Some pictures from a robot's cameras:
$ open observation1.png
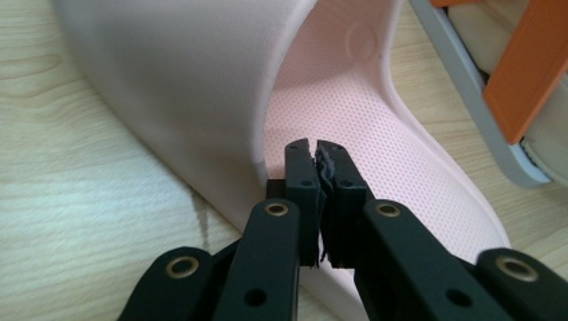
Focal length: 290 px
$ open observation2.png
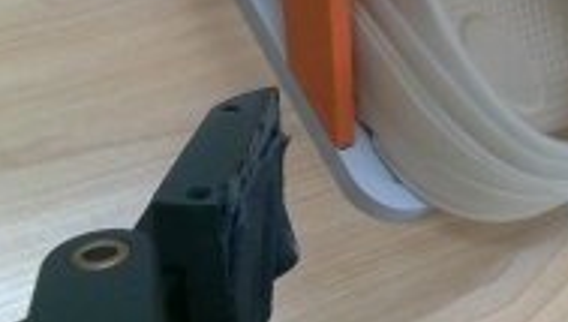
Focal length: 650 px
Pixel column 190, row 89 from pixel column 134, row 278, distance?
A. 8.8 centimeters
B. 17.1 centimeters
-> B. 17.1 centimeters
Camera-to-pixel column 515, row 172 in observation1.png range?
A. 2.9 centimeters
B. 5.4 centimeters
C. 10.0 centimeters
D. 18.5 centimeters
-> D. 18.5 centimeters
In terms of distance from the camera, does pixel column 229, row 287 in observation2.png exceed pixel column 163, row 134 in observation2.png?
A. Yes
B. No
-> B. No
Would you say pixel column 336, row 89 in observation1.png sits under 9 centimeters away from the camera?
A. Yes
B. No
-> B. No
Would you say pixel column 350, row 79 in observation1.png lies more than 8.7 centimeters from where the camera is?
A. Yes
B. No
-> A. Yes
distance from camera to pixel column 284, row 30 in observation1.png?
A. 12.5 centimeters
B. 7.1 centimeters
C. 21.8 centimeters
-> B. 7.1 centimeters
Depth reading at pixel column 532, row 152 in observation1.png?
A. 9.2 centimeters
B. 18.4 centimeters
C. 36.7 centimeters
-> B. 18.4 centimeters
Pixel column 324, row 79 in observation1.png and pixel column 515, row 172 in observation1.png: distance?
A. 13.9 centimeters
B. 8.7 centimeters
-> A. 13.9 centimeters
